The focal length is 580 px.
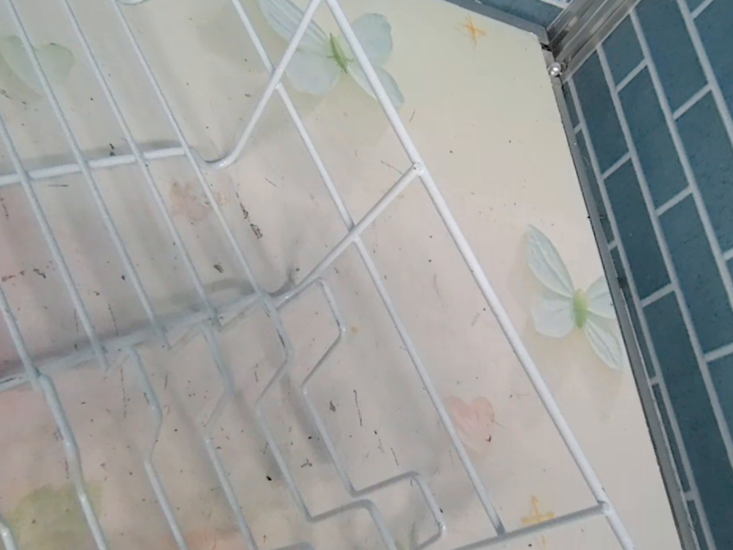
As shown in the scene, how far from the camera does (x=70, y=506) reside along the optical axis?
237 mm

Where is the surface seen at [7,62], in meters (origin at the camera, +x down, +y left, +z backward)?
(-0.098, 0.181, -0.311)

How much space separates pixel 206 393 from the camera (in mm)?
280

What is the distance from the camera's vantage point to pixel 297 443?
0.948 feet

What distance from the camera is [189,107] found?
0.349 metres

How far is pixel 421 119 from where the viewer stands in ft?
1.433

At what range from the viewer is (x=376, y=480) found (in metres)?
0.299

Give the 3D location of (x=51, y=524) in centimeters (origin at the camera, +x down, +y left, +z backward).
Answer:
(9.5, 12.7, -23.1)

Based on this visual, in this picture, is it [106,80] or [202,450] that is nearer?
[202,450]

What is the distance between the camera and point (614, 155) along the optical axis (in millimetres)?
559

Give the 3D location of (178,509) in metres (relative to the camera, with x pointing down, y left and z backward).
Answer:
(0.098, 0.083, -0.252)

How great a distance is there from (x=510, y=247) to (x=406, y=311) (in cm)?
11.1

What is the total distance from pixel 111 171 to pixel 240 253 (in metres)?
0.075

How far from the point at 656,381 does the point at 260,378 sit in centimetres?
36.6

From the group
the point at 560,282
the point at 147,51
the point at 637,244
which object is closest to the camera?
the point at 147,51

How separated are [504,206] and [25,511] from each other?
34.5 centimetres

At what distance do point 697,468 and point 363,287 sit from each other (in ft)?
1.035

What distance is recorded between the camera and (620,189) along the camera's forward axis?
55.0 cm

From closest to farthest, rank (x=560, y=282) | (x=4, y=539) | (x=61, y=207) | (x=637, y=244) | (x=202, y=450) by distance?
(x=4, y=539) < (x=202, y=450) < (x=61, y=207) < (x=560, y=282) < (x=637, y=244)

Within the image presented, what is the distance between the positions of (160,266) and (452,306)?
0.178 m

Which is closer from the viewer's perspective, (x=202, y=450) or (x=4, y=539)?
(x=4, y=539)

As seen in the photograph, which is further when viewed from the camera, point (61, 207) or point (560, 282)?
point (560, 282)

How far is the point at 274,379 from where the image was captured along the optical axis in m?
0.294
